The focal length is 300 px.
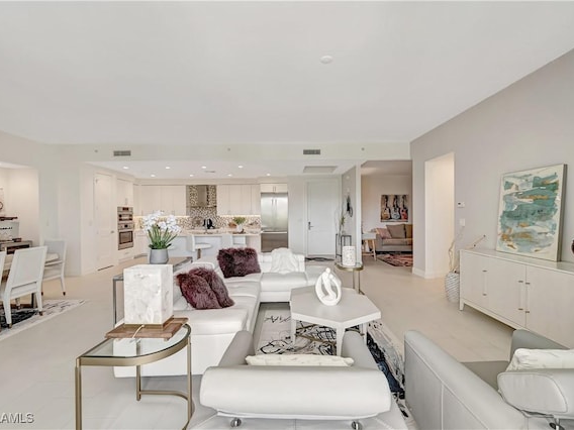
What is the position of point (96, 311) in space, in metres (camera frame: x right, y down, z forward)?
(-2.60, 1.32, 4.15)

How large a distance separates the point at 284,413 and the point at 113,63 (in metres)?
3.28

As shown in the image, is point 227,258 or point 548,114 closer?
point 548,114

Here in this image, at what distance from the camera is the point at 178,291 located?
279 centimetres

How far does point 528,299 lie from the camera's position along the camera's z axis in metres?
2.90

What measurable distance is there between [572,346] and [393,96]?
10.0 feet

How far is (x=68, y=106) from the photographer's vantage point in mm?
4079

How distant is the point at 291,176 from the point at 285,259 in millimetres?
4819

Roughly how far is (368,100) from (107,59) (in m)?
2.95

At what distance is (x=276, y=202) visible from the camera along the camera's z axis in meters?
9.28

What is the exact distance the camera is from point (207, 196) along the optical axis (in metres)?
9.68

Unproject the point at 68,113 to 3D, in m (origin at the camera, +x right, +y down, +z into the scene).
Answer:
(-3.15, -1.46, 4.37)

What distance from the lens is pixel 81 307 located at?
4.33 meters

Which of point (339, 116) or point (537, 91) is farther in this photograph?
point (339, 116)

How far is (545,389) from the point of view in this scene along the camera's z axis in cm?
93

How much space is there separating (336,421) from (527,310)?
2765 mm

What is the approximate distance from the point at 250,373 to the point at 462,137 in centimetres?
485

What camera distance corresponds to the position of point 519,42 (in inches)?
105

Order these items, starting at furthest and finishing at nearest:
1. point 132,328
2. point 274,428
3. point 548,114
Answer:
point 548,114 > point 132,328 > point 274,428

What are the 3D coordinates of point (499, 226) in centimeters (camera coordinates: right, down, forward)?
(265, 15, 378)

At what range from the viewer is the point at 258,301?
3.54m

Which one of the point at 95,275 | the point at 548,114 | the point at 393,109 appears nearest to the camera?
the point at 548,114

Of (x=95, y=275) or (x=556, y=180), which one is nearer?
(x=556, y=180)
